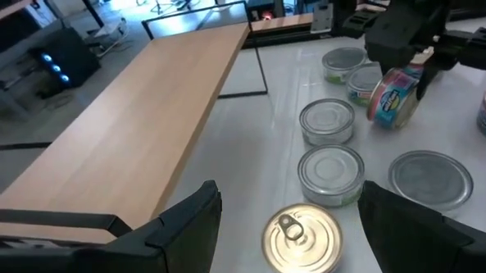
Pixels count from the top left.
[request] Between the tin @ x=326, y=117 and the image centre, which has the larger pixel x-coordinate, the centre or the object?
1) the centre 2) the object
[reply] 2) the object
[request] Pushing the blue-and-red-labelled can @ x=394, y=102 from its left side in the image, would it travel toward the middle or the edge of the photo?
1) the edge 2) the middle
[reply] 1) the edge
